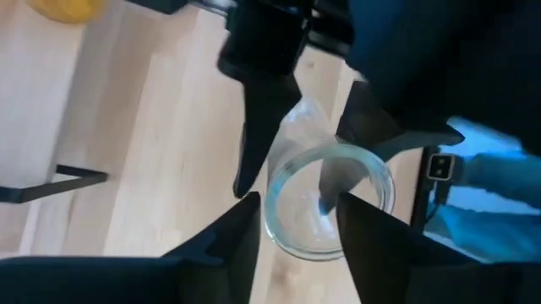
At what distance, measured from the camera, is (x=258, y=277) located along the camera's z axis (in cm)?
40.9

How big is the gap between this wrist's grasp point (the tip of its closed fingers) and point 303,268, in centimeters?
35.8

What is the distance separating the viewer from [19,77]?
231 millimetres

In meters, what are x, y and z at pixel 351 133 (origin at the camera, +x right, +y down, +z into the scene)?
(0.037, -0.010, 0.130)

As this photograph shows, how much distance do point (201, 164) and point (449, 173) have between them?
39.0 cm

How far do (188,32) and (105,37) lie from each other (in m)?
0.11

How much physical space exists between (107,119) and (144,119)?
1.81 inches

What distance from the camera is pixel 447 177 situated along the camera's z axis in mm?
443

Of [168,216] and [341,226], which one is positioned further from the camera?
[168,216]

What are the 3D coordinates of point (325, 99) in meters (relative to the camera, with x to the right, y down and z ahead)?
(0.084, -0.089, 0.437)

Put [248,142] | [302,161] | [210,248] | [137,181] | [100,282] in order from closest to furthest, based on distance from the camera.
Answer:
[100,282], [210,248], [302,161], [248,142], [137,181]

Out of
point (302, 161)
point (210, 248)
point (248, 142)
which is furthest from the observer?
point (248, 142)

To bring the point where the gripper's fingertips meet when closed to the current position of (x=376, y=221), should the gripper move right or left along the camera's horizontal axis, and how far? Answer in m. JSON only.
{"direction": "right", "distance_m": 0.019}

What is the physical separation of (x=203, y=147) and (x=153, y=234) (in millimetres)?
137

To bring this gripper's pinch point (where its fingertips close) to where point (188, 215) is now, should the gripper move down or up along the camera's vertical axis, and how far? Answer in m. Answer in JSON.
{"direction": "down", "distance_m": 0.067}

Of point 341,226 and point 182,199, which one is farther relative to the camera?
point 182,199

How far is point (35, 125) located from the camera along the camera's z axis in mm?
233

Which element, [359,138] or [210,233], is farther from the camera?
[359,138]

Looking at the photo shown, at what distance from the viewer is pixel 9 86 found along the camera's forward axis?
0.23 meters

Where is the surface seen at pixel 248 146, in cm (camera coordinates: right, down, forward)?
(-1.1, -0.4, 12.3)

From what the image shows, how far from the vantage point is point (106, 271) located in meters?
0.04

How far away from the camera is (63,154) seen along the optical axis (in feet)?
1.14

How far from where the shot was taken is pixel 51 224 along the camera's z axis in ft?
1.13

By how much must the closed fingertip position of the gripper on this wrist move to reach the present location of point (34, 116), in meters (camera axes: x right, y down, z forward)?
(-0.216, -0.052, 0.123)

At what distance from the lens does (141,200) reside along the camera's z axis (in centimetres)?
37.0

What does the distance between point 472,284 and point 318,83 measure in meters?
0.42

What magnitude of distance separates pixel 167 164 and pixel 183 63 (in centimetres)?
14.3
